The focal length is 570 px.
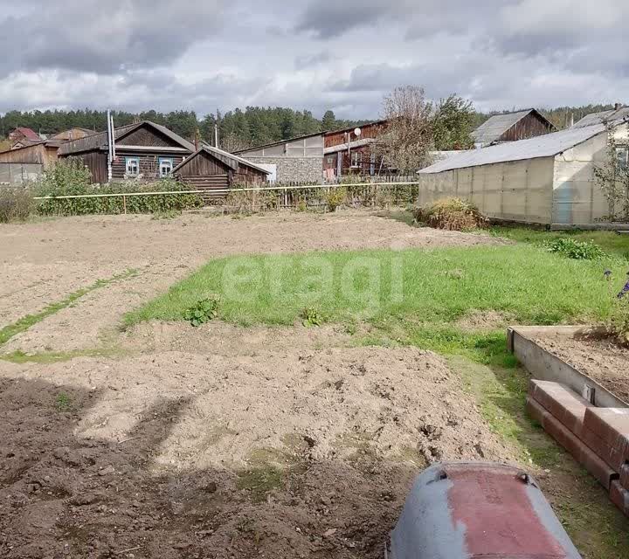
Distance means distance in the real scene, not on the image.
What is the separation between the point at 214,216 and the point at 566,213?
15087mm

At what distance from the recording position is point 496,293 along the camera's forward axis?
7656mm

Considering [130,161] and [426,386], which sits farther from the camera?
[130,161]

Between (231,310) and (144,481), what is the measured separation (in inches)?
155

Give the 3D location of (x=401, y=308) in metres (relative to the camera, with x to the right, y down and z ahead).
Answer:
(1.12, 0.38, 7.36)

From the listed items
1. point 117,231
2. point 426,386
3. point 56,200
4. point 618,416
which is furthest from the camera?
point 56,200

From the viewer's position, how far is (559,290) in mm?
7758

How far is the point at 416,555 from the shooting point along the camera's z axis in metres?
2.14

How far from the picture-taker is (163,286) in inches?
371

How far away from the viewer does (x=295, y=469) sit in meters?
3.71

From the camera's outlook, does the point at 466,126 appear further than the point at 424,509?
Yes

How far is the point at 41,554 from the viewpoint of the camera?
2.82m

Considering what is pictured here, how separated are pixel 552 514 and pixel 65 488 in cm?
272

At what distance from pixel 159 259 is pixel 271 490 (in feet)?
32.2

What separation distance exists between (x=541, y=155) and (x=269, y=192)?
1490cm

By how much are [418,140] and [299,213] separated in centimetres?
1615

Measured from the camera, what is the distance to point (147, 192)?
27281 millimetres

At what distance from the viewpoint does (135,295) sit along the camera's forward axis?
8766 mm

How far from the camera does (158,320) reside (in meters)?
7.16

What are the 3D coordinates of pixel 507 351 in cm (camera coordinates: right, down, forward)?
(208, 78, 615)

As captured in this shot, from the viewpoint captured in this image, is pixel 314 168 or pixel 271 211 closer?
pixel 271 211

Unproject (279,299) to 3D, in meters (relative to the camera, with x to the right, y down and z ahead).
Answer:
(-0.49, 0.27, 7.83)

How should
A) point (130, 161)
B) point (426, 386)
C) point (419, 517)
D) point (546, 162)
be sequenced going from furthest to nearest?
point (130, 161)
point (546, 162)
point (426, 386)
point (419, 517)
